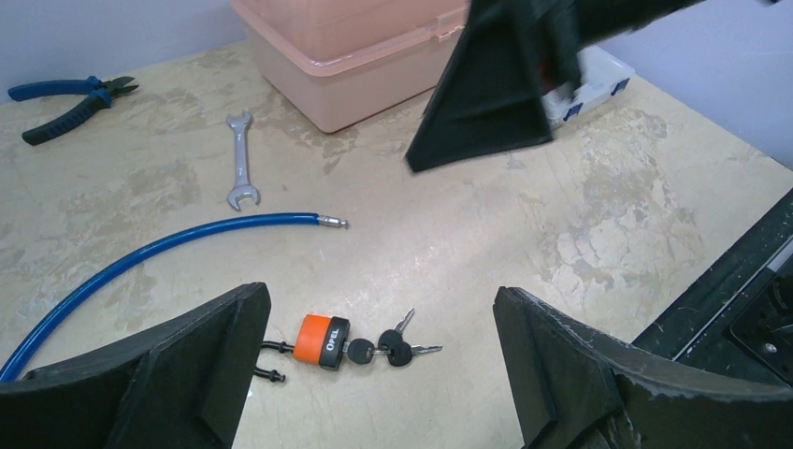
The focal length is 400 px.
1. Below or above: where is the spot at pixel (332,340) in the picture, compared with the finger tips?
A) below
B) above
A
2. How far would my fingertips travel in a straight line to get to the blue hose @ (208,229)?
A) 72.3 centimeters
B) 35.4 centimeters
B
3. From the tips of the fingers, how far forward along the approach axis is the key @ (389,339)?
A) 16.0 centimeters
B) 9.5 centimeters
B
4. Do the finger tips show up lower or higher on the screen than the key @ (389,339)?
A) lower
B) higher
B
